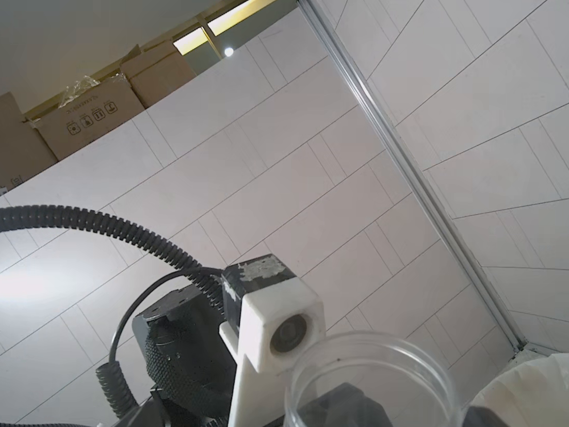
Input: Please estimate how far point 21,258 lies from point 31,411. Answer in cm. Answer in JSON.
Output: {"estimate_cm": 30}
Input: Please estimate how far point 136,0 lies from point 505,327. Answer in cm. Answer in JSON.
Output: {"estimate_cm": 233}
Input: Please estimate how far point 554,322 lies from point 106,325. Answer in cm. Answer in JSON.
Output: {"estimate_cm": 95}
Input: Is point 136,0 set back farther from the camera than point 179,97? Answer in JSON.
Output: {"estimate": true}
